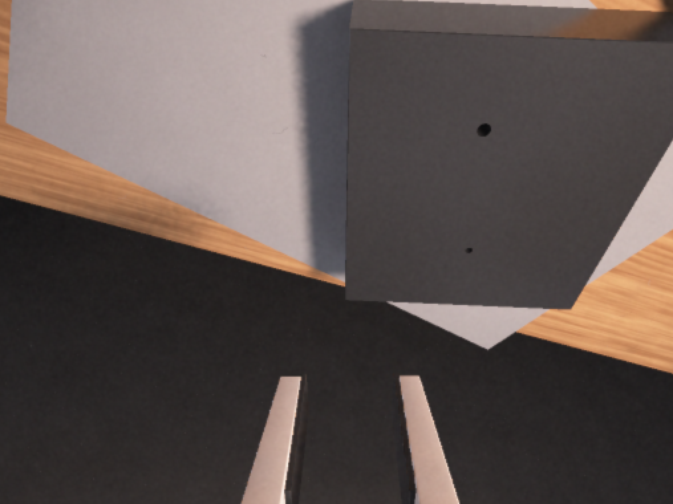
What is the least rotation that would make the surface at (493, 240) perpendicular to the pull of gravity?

0 degrees

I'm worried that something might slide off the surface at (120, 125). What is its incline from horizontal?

0 degrees

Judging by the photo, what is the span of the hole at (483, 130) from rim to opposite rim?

0.7 centimeters

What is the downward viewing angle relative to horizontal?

48 degrees

